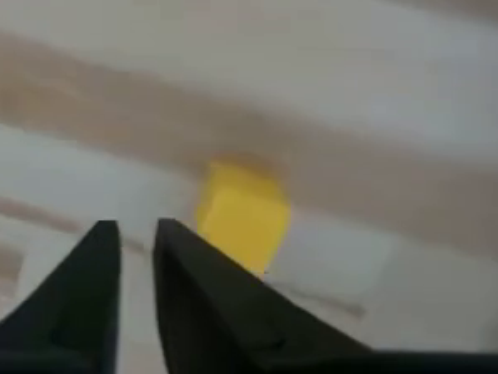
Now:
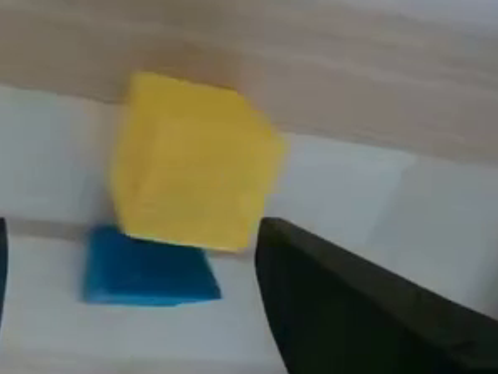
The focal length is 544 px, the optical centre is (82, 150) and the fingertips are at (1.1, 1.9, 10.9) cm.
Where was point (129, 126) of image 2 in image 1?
[203, 194]
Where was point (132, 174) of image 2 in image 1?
[199, 221]
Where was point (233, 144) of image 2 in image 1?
[259, 207]
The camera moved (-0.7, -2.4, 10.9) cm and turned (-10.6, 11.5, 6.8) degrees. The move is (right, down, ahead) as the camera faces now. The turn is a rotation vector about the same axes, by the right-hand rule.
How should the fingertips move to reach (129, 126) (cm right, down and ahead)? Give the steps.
Match in image 1: (203, 194)
Lens distortion: small
Without the rotation = (203, 194) rotated by (10.6, -11.5, -6.8) degrees = (90, 85)
Shift in y = 85 - 126 = -41 px
Pixels from centre = 85 - 150 = -65 px
Depth = (focal length * move down - pixels from centre * move ahead) / shift = (544 * (-2.4) - (-65) * 10.9) / (-41) = (-1305.6 - (-708.5)) / (-41) = -597.1 / (-41) = 14.6 cm
Right of the camera = (x - centre x) * depth / focal length = (129 - 82) * 14.6 / 544 = 1.3 cm
Down from the camera = (y - centre y) * depth / focal length = (126 - 150) * 14.6 / 544 = -0.6 cm
From the fingertips = (right, down, depth) - fingertips = (1.3, -0.6, 14.6) - (1.1, 1.9, 10.9) = (0.2, -2.5, 3.7) cm
Between the fingers? no
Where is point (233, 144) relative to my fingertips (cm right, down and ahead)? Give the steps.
Match in image 1: (259, 207)
Lens distortion: small
Without the rotation = (259, 207) rotated by (10.6, -11.5, -6.8) degrees = (144, 92)
Shift in x = 144 - 233 = -89 px
Pixels from centre = 144 - 82 = 62 px
Depth = (focal length * move right - pixels from centre * move ahead) / shift = (544 * (-0.7) - 62 * 10.9) / (-89) = (-380.8 - 675.8) / (-89) = -1056.6 / (-89) = 11.9 cm
Right of the camera = (x - centre x) * depth / focal length = (233 - 82) * 11.9 / 544 = 3.3 cm
Down from the camera = (y - centre y) * depth / focal length = (144 - 150) * 11.9 / 544 = -0.1 cm
From the fingertips = (right, down, depth) - fingertips = (3.3, -0.1, 11.9) - (1.1, 1.9, 10.9) = (2.2, -2.0, 1.0) cm
Between the fingers? no
